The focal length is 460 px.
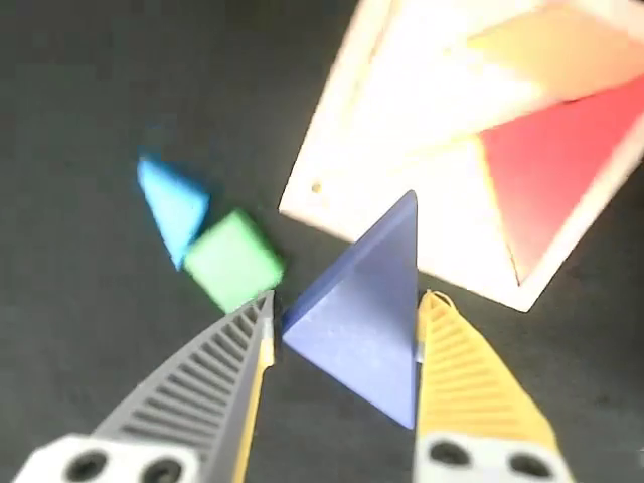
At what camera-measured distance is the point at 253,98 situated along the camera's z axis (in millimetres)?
189

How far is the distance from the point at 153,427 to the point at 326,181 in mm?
134

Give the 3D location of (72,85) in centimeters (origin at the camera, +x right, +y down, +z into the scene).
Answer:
(-10.2, -6.5, 19.7)

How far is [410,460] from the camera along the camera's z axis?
25.1 cm

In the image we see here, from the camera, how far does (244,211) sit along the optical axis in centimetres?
20.9

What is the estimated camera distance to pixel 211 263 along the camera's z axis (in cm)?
21.2

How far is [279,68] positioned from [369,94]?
38mm

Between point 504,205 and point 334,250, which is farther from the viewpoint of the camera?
point 334,250

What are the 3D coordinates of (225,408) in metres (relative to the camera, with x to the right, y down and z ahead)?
(-0.016, 0.032, 0.085)

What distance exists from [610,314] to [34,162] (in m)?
0.271

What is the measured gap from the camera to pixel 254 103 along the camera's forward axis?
19.0cm

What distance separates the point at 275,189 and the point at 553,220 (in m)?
0.117

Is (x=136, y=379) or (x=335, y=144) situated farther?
(x=136, y=379)

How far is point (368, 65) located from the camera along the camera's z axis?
178mm

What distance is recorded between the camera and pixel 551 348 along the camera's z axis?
0.215 m

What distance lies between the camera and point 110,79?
0.194 metres

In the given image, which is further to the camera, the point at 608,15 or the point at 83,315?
the point at 83,315
